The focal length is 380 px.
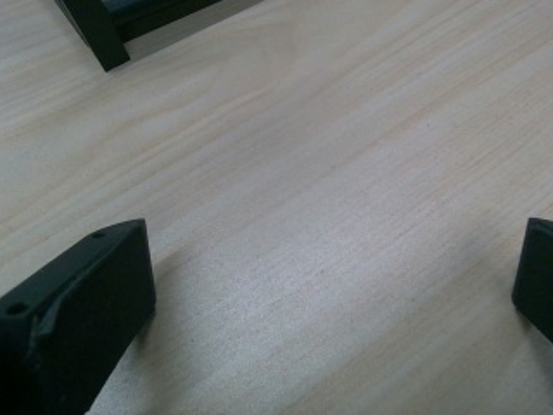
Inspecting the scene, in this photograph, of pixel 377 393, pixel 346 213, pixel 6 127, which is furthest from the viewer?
pixel 6 127

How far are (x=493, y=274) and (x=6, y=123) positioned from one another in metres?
0.16

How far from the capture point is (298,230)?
10.9 cm

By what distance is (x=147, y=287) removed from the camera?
0.284 feet

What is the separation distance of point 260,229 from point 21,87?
10.4 centimetres

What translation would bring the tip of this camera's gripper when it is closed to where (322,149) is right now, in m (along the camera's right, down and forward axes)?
(-0.001, -0.026, 0.008)

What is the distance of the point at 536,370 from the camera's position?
8.9cm

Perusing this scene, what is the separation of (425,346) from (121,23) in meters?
0.14

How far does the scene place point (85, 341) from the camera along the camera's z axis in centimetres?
6.5

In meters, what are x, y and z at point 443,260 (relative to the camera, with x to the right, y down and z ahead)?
(0.047, 0.015, 0.103)

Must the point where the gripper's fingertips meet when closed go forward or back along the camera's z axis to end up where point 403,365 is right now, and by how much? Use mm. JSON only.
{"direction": "back", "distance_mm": 21}

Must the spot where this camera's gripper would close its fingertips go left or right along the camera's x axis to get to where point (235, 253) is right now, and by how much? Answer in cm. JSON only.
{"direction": "left", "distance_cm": 2.7}

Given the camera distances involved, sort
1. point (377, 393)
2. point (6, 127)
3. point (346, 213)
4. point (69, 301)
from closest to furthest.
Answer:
1. point (69, 301)
2. point (377, 393)
3. point (346, 213)
4. point (6, 127)

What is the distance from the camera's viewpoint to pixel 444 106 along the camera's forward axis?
126 millimetres

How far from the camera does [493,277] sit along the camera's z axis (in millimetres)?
100

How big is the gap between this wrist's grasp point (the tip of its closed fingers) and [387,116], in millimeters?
46

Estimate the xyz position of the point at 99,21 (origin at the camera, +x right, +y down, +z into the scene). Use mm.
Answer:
(-57, -60, 124)

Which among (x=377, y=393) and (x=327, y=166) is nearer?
(x=377, y=393)

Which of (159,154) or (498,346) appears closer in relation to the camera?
(498,346)

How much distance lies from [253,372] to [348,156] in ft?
0.23

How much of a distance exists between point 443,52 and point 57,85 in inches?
5.59

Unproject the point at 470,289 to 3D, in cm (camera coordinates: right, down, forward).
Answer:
(5.3, 2.2, 9.9)

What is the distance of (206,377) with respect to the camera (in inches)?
3.68

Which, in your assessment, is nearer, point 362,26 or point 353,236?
point 353,236

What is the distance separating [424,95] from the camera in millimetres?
129

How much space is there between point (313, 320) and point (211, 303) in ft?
0.09

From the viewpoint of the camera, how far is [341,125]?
125 mm
